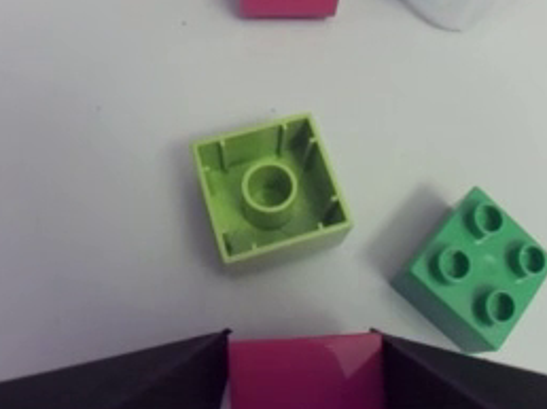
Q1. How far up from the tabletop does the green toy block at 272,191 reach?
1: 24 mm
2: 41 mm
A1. 1

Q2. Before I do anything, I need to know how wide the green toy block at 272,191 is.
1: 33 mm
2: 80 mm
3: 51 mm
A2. 1

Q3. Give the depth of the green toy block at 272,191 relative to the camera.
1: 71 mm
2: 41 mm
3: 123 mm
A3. 3

